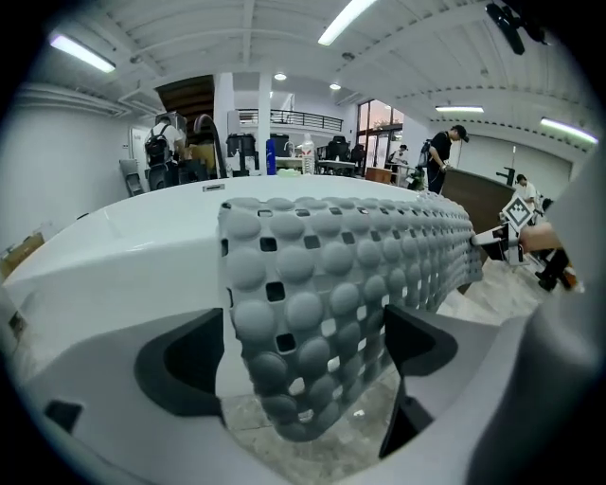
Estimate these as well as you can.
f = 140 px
Prompt: Of point x=308, y=190 and point x=335, y=152, which is a longer way from the camera?
Response: point x=335, y=152

Prompt: between point x=398, y=174 and point x=229, y=172 which is further from camera
Response: point x=398, y=174

Prompt: Tell me how far into the scene point x=210, y=172 sits, measured from the camera. [centimeters]
Response: 226 cm

Prompt: From the camera, how far is point x=240, y=182, in centimeters?
Response: 60 cm

Prompt: What is the depth value of point x=266, y=182, in centimeters?
Response: 64 cm

Prompt: Find the distance between point x=210, y=172 and point x=398, y=174. [centimeters]
Response: 482 cm

Prompt: What's the as-the-crow-flies distance from point x=335, y=152 to point x=240, y=182, in centimeters?
Response: 342 cm

